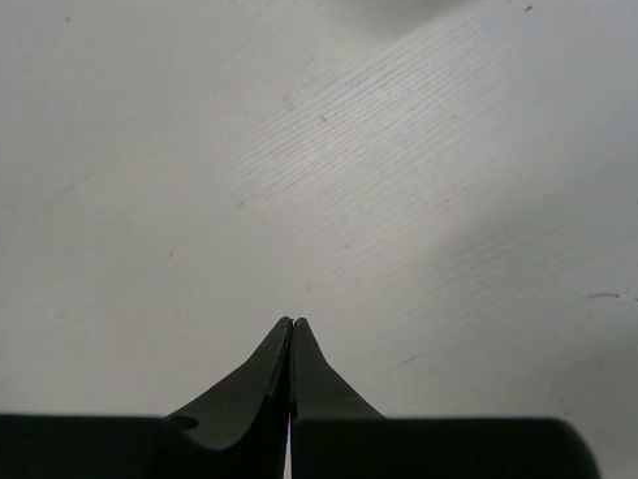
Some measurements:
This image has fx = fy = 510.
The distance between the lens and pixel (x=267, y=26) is 13 inches.
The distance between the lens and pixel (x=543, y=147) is 11 inches.
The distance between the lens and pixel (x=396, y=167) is 12 inches.
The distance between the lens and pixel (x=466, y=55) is 12 inches.
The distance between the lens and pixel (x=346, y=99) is 12 inches.
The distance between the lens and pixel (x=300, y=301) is 13 inches.
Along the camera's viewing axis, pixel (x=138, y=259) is 15 inches out.
